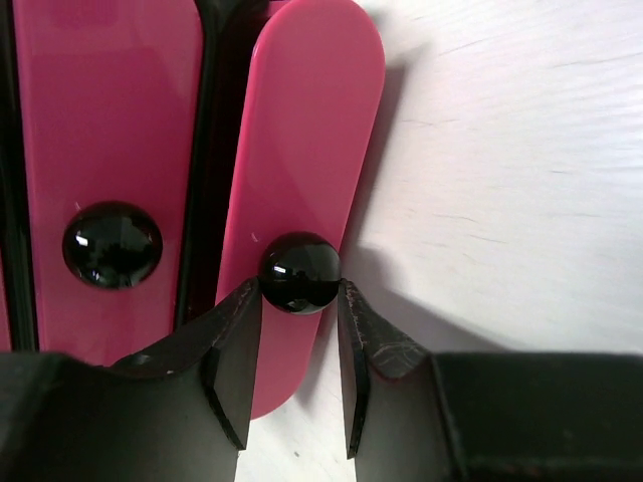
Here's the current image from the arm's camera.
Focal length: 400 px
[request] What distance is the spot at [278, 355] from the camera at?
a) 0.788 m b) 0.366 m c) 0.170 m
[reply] c) 0.170 m
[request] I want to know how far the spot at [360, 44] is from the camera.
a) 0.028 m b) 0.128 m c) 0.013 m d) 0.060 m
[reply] b) 0.128 m
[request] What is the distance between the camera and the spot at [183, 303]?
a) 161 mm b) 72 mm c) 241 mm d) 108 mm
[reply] a) 161 mm
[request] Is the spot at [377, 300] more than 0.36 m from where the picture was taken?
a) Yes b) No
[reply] b) No
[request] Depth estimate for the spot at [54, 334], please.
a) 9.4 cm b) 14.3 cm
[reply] b) 14.3 cm
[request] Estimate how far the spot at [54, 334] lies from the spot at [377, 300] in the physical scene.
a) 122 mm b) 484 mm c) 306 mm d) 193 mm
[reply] a) 122 mm
